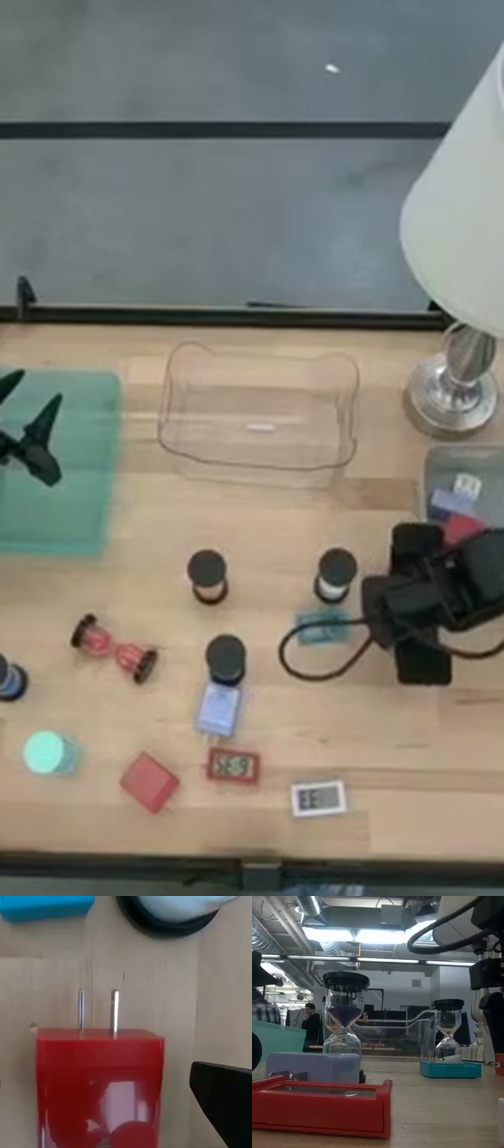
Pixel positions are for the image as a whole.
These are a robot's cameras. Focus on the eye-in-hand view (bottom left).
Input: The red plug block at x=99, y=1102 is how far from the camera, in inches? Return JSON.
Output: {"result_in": 3.7}
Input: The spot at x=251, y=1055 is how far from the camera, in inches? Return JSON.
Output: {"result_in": 5.6}
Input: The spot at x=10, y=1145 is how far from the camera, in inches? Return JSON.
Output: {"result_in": 4.5}
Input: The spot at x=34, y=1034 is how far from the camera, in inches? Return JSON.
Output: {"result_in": 4.4}
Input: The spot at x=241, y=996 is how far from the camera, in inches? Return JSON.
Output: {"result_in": 5.4}
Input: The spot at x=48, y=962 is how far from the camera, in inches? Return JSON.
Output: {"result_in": 4.4}
